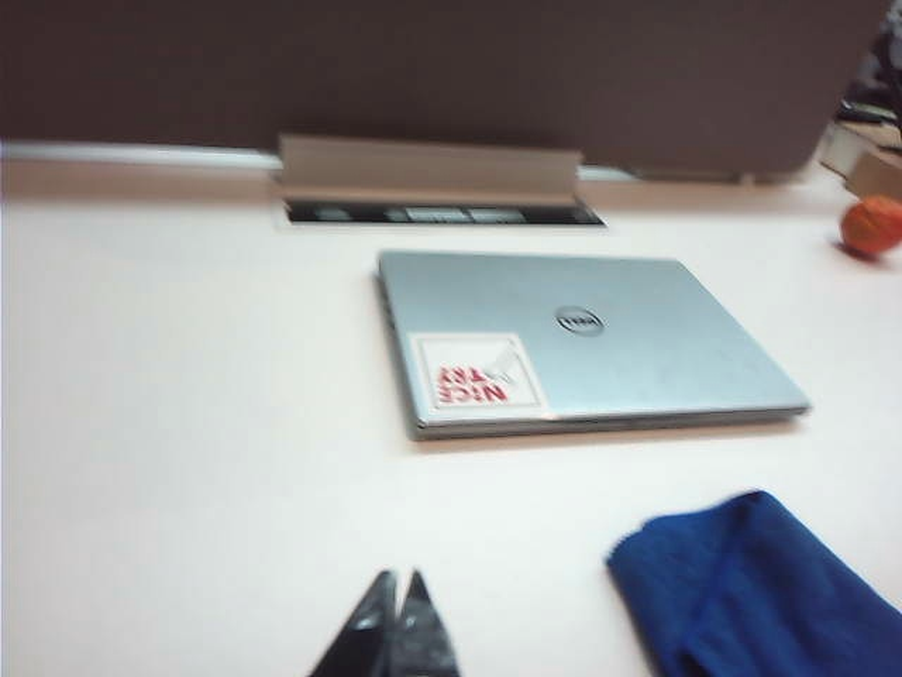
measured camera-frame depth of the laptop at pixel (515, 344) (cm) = 51.4
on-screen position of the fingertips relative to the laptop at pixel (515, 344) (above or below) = below
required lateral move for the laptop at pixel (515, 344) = right
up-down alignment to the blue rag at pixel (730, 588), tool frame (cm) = down 22.0
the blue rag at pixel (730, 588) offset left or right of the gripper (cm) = right 15.9
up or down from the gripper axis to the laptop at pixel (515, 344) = down
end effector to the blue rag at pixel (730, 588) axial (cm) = 18.7
